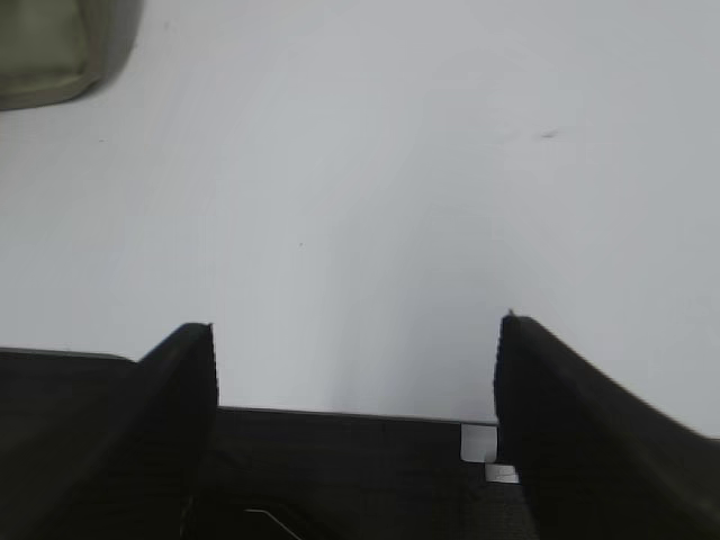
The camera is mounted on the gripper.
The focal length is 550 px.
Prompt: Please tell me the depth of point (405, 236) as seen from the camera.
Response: Approximately 33.6 cm

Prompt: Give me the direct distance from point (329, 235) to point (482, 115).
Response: Approximately 13.0 cm

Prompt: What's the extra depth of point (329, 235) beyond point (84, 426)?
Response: Approximately 26.0 cm

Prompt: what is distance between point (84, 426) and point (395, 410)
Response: Approximately 23.7 cm

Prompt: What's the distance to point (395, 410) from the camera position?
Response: Approximately 30.1 cm

